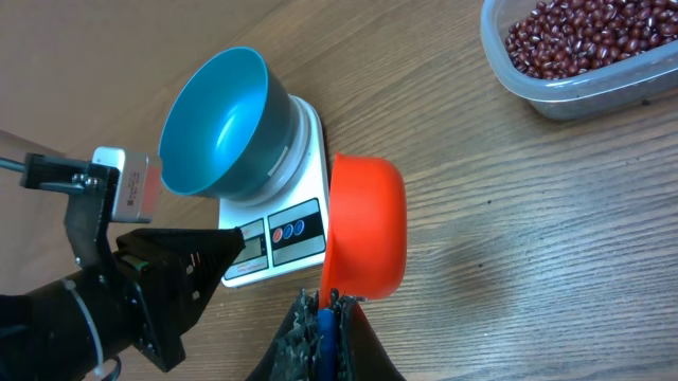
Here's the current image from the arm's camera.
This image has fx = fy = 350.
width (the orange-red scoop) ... 1.1 inches.
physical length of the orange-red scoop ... 2.1 inches.
